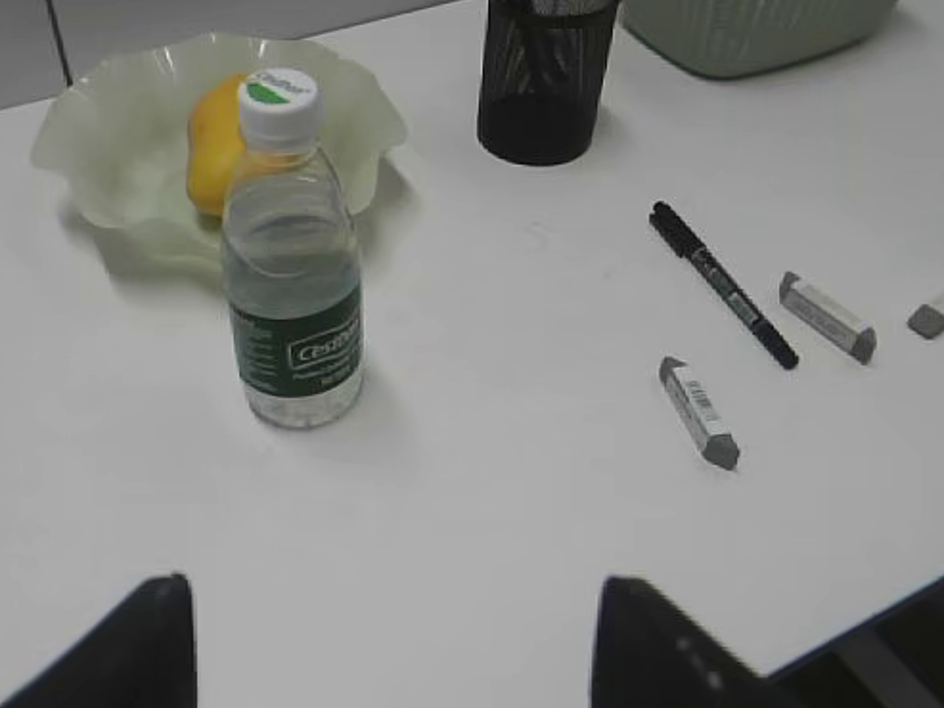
Ignoring sideways offset, the bottle at 297,293 is ahead of the fingertips along the tool axis by two hundred eighty-nine millimetres.
The left/right gap between the gripper fingers and the bottle at 297,293 measures thirty-five millimetres to the left.
